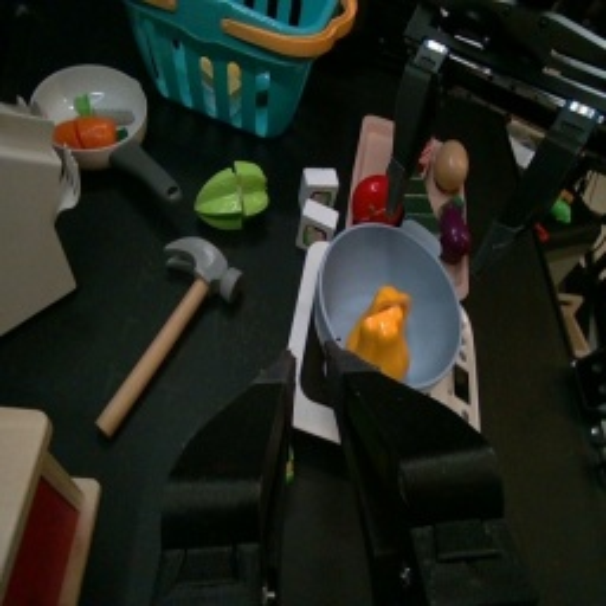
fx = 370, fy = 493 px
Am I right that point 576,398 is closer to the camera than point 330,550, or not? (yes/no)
No
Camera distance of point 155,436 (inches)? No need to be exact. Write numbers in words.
Twelve inches
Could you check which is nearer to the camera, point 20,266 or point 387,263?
Point 20,266
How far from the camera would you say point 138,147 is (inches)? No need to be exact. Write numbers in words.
Sixteen inches
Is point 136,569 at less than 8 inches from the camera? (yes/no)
No
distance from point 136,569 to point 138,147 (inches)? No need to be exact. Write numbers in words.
Twelve inches
